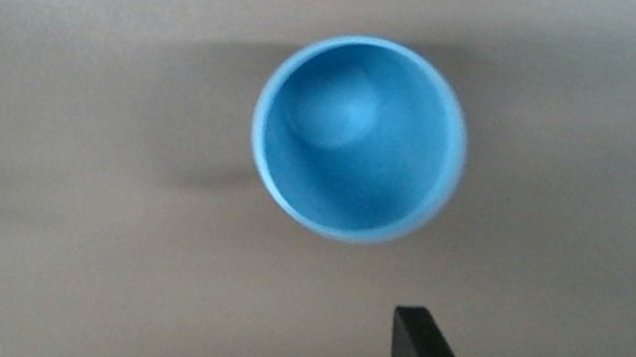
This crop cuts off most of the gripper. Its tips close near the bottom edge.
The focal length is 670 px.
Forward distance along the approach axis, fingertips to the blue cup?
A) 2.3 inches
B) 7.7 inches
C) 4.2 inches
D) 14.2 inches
B
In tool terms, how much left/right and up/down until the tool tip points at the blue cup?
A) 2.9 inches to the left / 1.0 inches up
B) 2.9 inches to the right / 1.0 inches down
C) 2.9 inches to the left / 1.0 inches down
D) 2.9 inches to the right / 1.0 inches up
D
